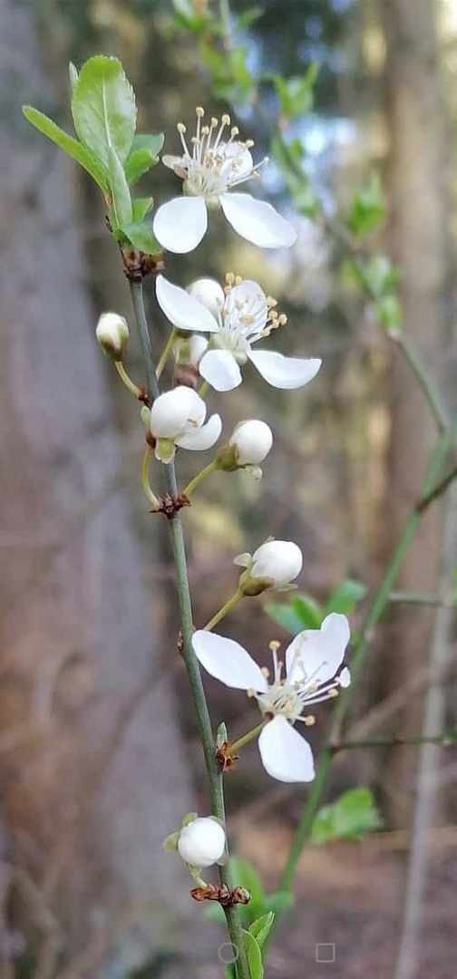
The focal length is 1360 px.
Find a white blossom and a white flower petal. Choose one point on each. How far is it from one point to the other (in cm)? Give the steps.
White blossom: pixel (284, 690), depth ≈ 19.5 cm
White flower petal: pixel (257, 221), depth ≈ 19.8 cm
Gap in the image plane ≈ 6.8 cm
Depth gap = 19.8 − 19.5 = 0.3 cm
Straight-line distance = √(gap in the image plane² + depth gap²) = √(6.8² + 0.3²) = 6.8 cm
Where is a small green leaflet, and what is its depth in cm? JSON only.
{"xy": [103, 109], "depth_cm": 18.1}
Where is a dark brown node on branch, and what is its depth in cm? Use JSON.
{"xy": [221, 895], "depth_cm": 16.9}
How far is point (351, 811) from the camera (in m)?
0.282
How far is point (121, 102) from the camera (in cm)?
18.1
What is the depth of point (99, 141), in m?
0.179
